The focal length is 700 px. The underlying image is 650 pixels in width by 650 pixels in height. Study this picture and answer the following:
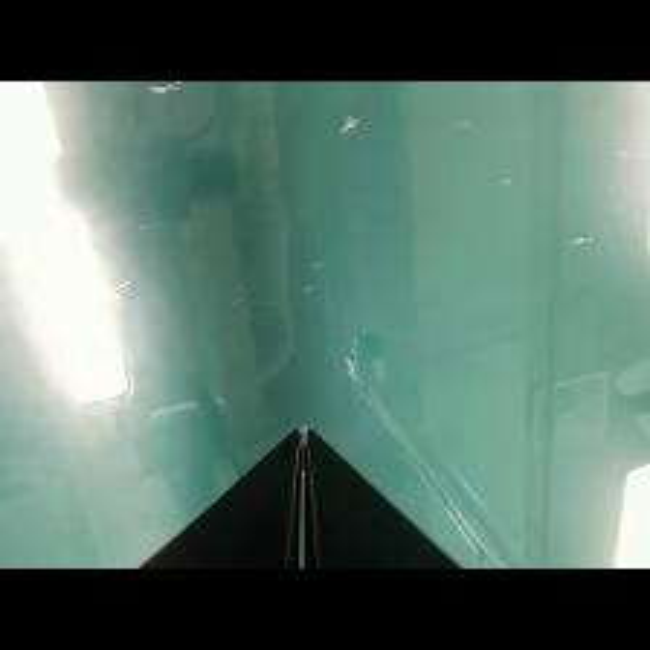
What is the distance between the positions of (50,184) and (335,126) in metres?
0.120

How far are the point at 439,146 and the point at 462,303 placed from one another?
0.260ft

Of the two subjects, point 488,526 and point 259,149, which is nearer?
point 259,149

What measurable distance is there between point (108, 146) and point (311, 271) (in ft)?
0.339

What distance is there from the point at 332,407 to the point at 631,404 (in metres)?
0.180

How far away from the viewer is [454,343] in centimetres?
35.6

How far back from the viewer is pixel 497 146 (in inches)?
12.53

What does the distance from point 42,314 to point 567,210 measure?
25.0 centimetres

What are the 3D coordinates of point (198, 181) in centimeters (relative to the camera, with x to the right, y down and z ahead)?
(-4.4, -6.5, 29.4)

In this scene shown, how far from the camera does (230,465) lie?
353mm

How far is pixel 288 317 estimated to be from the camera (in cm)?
32.8

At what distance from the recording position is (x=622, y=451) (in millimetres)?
415

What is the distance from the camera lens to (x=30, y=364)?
0.308 meters

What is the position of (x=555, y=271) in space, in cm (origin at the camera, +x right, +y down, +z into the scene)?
(12.8, -3.3, 35.2)

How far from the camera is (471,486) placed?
0.398 metres

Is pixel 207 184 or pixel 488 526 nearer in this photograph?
pixel 207 184

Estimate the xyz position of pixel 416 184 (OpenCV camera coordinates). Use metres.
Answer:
(0.051, -0.069, 0.317)

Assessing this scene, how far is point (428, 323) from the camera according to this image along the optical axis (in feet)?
1.139

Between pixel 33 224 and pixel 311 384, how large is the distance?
147mm

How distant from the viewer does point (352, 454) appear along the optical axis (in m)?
0.369
